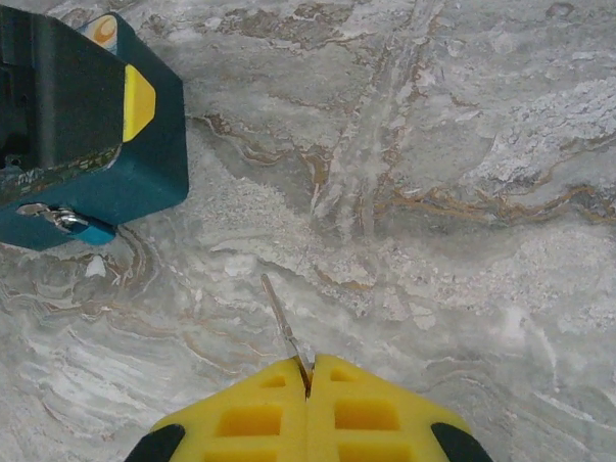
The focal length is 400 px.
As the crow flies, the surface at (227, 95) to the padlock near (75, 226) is 0.155 metres.
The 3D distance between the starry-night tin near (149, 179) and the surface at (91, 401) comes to 0.168 metres.
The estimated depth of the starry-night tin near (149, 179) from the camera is 0.271 metres.
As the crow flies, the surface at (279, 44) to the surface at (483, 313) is 0.249 metres.
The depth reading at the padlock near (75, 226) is 0.297 metres.
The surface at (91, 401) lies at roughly 0.287 metres from the camera.
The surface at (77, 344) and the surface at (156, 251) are 0.096 metres apart.
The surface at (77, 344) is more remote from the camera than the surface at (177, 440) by 0.245 metres.
